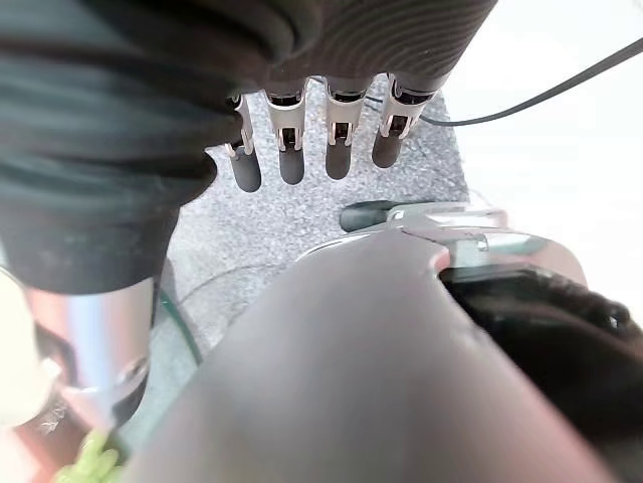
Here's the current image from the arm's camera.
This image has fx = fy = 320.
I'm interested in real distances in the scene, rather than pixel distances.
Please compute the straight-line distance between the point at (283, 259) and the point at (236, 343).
60.5 centimeters.
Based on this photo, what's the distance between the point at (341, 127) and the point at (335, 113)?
0.8 centimeters.
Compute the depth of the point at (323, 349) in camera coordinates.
10.4 centimeters.
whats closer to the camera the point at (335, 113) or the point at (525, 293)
The point at (525, 293).
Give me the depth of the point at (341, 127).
14.1 centimeters.
